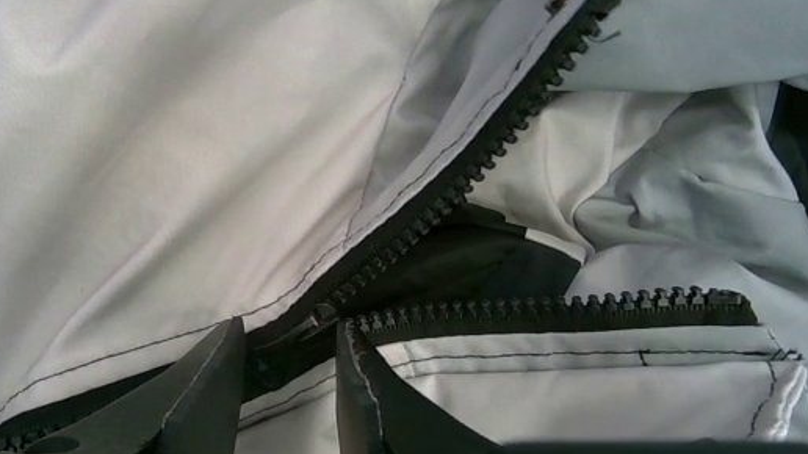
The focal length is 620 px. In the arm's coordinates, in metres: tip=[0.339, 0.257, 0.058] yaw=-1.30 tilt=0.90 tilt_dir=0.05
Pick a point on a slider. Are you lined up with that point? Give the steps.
Slider: pixel (303, 326)
Spot straight below the gripper: (284, 335)
Offset right in the picture ≈ 0.005 m
Offset up in the picture ≈ 0.002 m
Picture right, in the arm's axes = (cos(yaw), sin(yaw)) = (cos(-1.30), sin(-1.30)) = (0.267, -0.964)
Picture up, in the arm's axes = (-sin(yaw), cos(yaw)) = (0.964, 0.267)
Move = offset right × picture right + offset up × picture up = 0.005 × (0.267, -0.964) + 0.002 × (0.964, 0.267) = (0.003, -0.004) m
Goal = tip + move = (0.339, 0.257) + (0.003, -0.004) = (0.342, 0.253) m
Distance to move = √(0.003² + (-0.004)²) = 0.005 m
Lined up (within 0.02 m)? 0.005 < 0.02, so yes
